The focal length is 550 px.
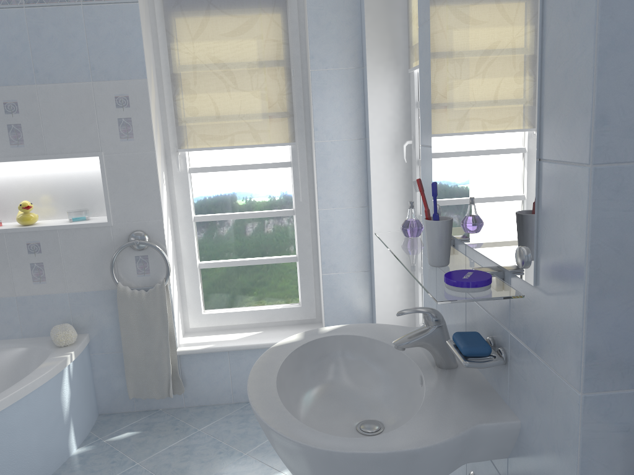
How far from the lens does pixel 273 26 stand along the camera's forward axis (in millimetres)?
2703

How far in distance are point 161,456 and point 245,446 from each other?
37 cm

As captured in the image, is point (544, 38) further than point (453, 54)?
No

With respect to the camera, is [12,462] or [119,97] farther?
[119,97]

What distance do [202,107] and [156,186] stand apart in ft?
1.53

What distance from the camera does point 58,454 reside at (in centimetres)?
241

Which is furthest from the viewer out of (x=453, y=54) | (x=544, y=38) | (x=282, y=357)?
(x=282, y=357)

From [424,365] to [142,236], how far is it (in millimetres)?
1796

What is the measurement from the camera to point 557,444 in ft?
2.90

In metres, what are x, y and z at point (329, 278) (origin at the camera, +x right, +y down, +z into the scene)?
(0.06, 0.21, 2.79)

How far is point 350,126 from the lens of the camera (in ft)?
8.71

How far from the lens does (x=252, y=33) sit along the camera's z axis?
2.70 meters

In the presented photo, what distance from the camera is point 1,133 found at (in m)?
2.56

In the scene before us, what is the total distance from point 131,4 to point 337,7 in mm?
937

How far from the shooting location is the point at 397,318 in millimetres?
2755

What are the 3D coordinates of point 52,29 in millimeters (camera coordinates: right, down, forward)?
(-1194, -942, 2483)

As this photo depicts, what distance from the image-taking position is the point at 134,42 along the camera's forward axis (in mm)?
2517

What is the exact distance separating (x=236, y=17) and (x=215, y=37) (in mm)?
141

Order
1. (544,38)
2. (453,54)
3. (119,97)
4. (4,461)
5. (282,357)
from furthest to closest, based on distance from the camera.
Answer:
(119,97)
(4,461)
(282,357)
(453,54)
(544,38)

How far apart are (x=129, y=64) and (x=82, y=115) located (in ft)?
1.06

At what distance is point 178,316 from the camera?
2883mm

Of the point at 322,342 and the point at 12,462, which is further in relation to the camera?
the point at 12,462

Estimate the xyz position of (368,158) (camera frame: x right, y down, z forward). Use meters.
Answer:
(0.25, -0.38, 2.64)
